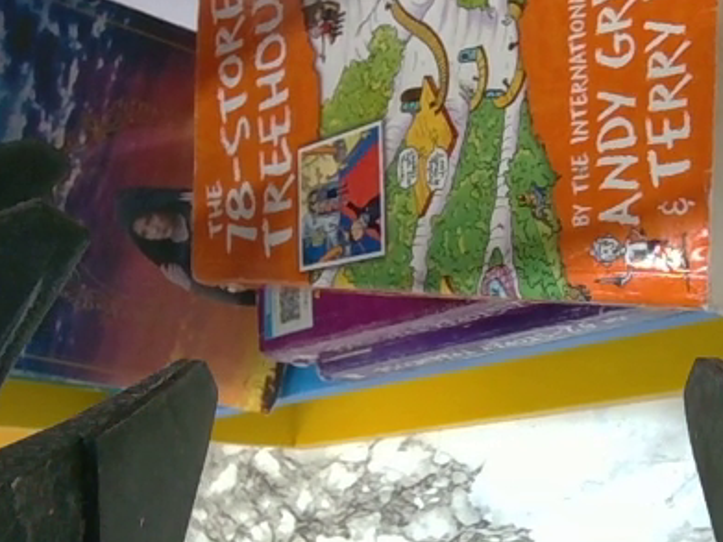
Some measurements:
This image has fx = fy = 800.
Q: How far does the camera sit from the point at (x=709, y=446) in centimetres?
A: 12.8 centimetres.
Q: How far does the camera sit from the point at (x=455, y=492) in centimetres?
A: 46.1 centimetres.
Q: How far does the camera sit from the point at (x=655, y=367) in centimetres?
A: 36.8 centimetres.
